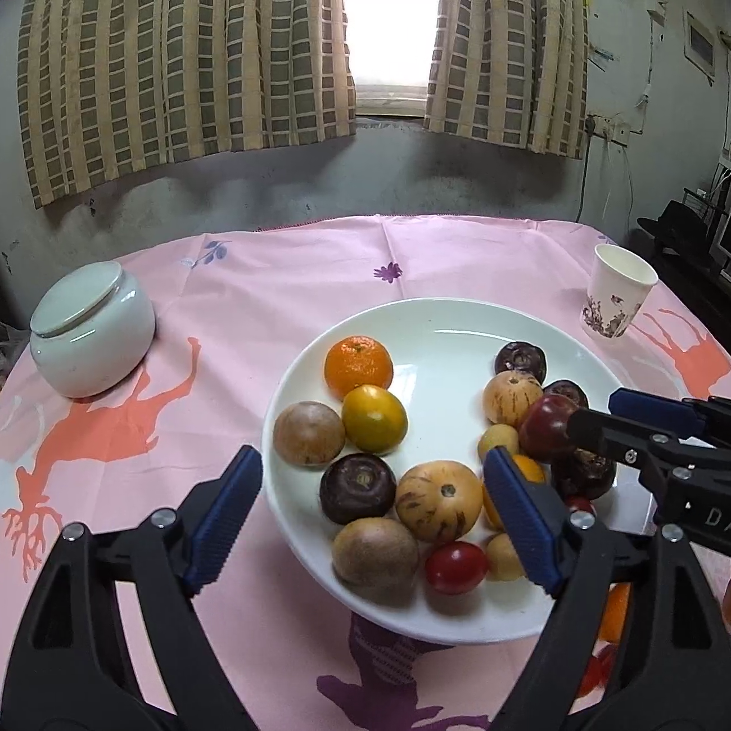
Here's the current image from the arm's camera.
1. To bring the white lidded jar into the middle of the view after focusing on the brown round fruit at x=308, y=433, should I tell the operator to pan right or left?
left
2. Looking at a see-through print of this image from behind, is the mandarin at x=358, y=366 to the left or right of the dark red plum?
right
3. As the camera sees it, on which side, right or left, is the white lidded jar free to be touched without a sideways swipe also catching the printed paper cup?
left
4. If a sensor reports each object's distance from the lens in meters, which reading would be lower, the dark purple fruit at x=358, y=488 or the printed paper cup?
the dark purple fruit
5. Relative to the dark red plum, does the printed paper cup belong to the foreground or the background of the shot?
the background
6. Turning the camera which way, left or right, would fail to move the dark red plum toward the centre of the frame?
left
